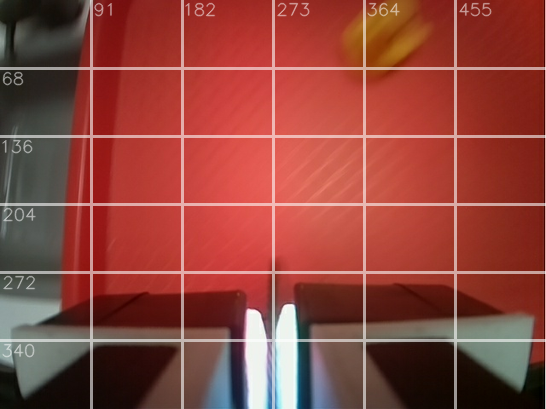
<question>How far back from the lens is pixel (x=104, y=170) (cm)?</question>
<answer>17.9 cm</answer>
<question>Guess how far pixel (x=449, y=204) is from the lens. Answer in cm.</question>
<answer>15.9 cm</answer>
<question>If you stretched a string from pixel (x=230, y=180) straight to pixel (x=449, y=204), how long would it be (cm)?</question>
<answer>13.0 cm</answer>
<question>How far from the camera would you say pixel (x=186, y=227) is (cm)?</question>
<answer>17.6 cm</answer>
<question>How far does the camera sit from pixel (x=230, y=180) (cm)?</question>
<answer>17.6 cm</answer>
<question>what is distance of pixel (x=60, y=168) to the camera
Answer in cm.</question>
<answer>20.0 cm</answer>
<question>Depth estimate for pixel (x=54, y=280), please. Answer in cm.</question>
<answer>19.1 cm</answer>
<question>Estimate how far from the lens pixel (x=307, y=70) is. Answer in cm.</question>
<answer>17.8 cm</answer>
